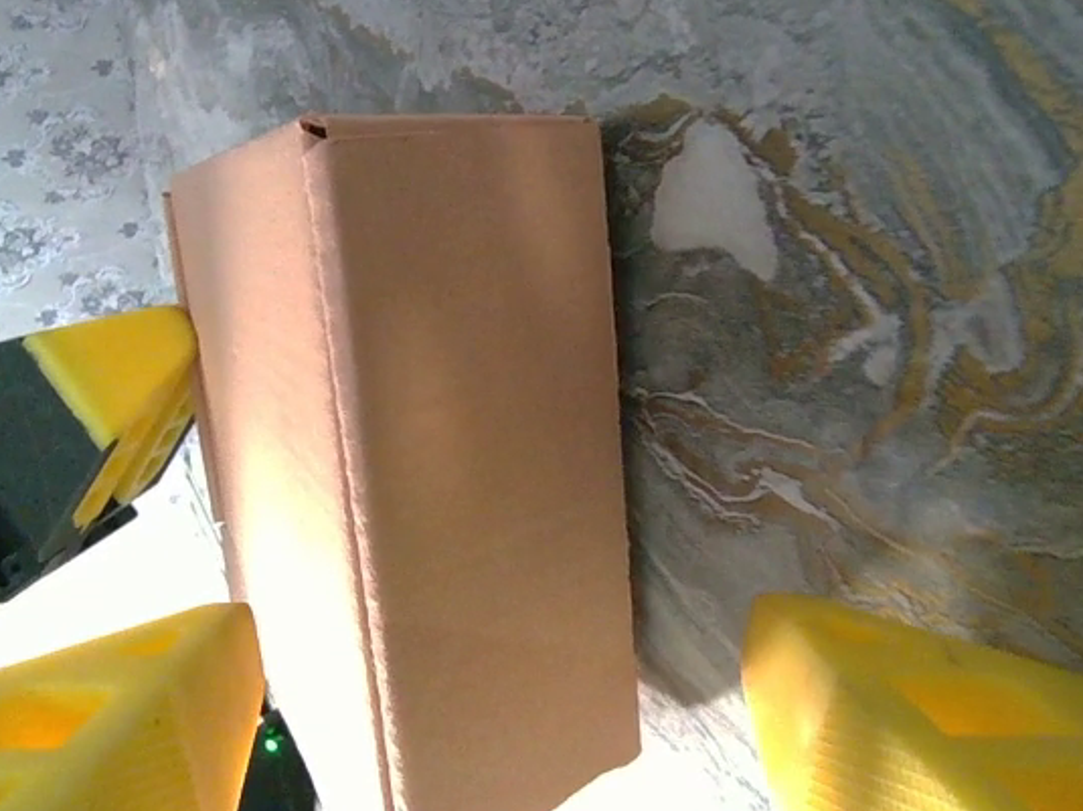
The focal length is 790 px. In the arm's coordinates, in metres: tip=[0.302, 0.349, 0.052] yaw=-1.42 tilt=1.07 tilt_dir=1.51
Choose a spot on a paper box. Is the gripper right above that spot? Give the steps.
Paper box: at (452, 458)
Going straight down, the gripper lands at: (720, 556)
Gap right in the image ≈ -0.014 m
Gap up in the image ≈ 0.017 m
Image right, in the arm's axes = (cos(yaw), sin(yaw)) = (cos(-1.42), sin(-1.42)) = (0.150, -0.989)
Image up, in the arm's axes = (-sin(yaw), cos(yaw)) = (0.989, 0.150)
Move = gap right * image right + gap up * image up = -0.014 * (0.150, -0.989) + 0.017 * (0.989, 0.150) = (0.015, 0.016) m
New position = tip + move = (0.302, 0.349) + (0.015, 0.016) = (0.317, 0.365) m
Length of the move = sqrt(0.015^2 + 0.016^2) = 0.022 m
Lined up (within 0.02 m)? 0.022 >= 0.02, so no
